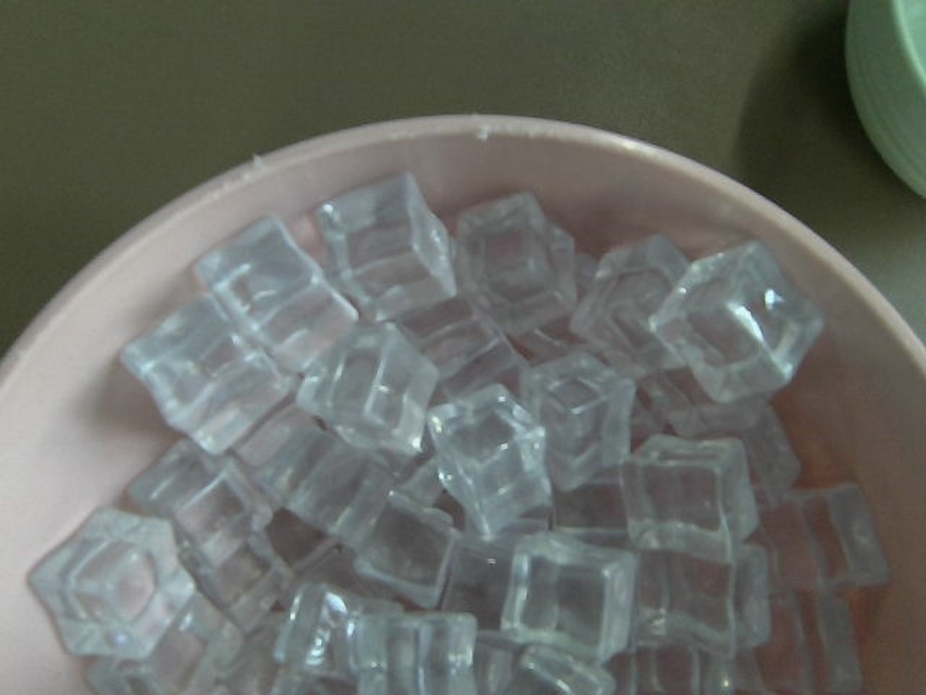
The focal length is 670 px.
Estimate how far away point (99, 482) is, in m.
0.148
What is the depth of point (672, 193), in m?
0.133
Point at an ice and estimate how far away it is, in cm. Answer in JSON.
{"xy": [213, 384], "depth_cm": 14.0}
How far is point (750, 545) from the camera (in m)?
0.160
